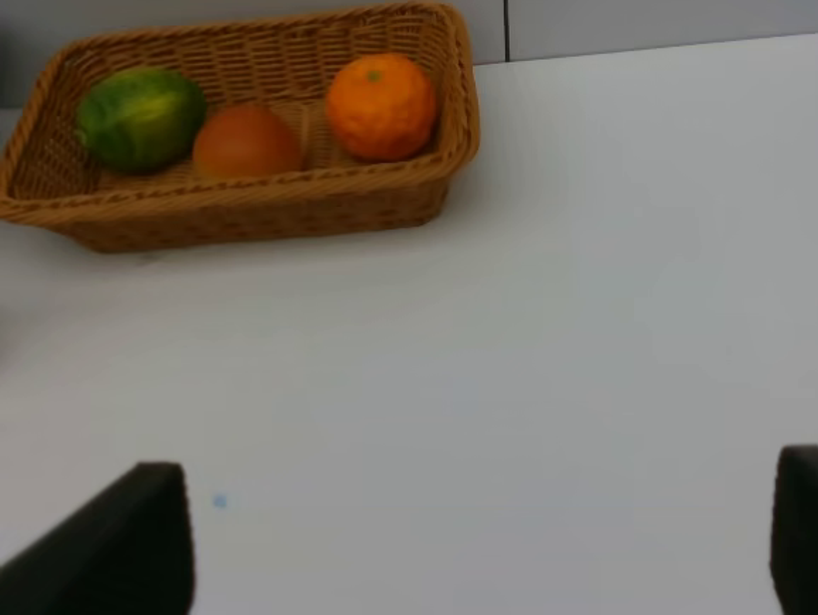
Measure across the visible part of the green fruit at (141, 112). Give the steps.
True size ~ 7.1 cm
Endpoints: (141, 67), (141, 172)
Size in the image = 172 - 67 = 105 px
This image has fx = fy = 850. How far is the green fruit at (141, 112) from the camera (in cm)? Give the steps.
Distance = focal length * true size / size in the image = 850 * 7.1 / 105 = 57.5 cm
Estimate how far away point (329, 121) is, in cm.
59.6
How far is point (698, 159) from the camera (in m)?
0.602
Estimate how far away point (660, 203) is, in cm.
57.2
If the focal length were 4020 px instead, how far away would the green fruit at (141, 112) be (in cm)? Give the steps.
Distance = focal length * true size / size in the image = 4020 * 7.1 / 105 = 271.8 cm
